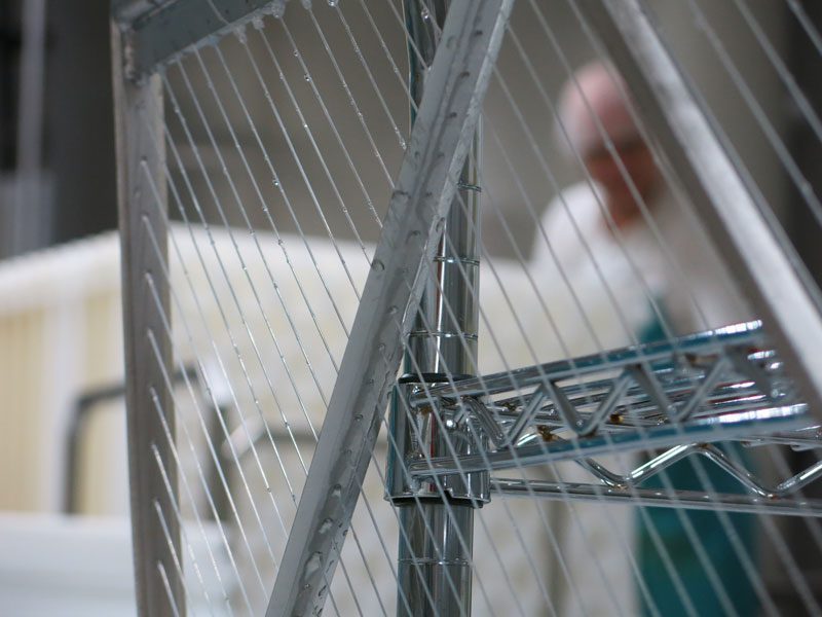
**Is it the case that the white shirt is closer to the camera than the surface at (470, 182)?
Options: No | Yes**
No

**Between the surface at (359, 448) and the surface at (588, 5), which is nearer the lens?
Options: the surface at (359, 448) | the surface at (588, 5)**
the surface at (588, 5)

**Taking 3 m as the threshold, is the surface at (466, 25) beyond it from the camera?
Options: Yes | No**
No

